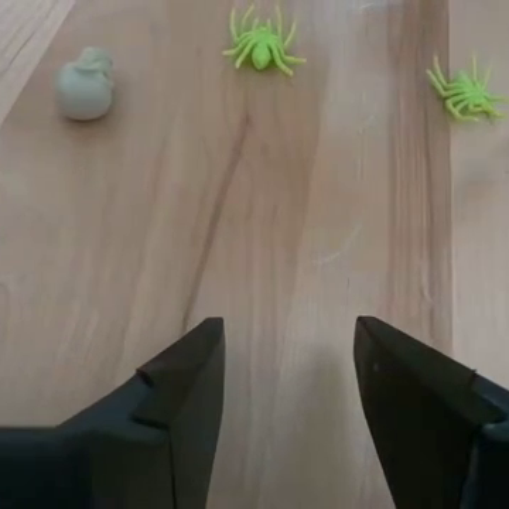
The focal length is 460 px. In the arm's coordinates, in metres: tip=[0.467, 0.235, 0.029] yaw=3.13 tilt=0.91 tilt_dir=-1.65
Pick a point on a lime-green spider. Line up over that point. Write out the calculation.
Lime-green spider: at (262, 43)
Going straight down, the gripper lands at: (274, 356)
Gap right in the image: about -0.003 m
Gap up in the image: about 0.109 m
Image right, in the arm's axes = (cos(yaw), sin(yaw)) = (cos(3.13), sin(3.13)) = (-1.000, 0.012)
Image up, in the arm's axes = (-sin(yaw), cos(yaw)) = (-0.012, -1.000)
Move = gap right * image right + gap up * image up = -0.003 * (-1.000, 0.012) + 0.109 * (-0.012, -1.000) = (0.002, -0.109) m
Goal = tip + move = (0.467, 0.235) + (0.002, -0.109) = (0.469, 0.126) m
Length of the move = sqrt(0.002^2 + (-0.109)^2) = 0.109 m
Already lined up (within 0.02 m)? 0.109 >= 0.02, so no
